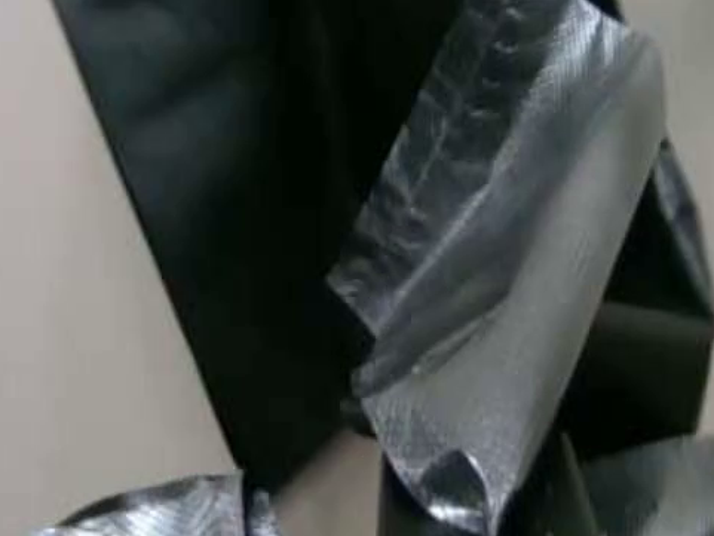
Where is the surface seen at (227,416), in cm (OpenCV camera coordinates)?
(-7.0, 6.1, 39.3)

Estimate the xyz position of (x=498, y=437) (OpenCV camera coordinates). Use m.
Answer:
(0.022, 0.020, 0.111)

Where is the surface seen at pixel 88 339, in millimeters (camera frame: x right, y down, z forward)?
(-207, 42, 570)

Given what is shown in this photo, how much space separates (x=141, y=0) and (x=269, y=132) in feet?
0.26

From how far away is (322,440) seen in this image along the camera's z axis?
419 millimetres

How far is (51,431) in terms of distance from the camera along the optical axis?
23.79 inches

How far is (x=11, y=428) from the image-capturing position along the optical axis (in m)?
0.62

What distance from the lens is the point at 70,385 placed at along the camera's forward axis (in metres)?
0.59

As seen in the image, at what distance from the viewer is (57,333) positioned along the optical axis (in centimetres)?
58.2

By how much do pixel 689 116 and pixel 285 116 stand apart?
21.7cm

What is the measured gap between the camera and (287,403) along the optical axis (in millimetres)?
406

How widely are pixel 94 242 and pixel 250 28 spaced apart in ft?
0.77

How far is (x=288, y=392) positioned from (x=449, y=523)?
1.004 feet

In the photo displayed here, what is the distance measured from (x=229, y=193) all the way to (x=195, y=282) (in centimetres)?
4.0

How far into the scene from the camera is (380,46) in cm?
36.6

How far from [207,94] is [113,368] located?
0.25 m

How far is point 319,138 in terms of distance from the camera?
1.278 ft

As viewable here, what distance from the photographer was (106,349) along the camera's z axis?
56.5 cm
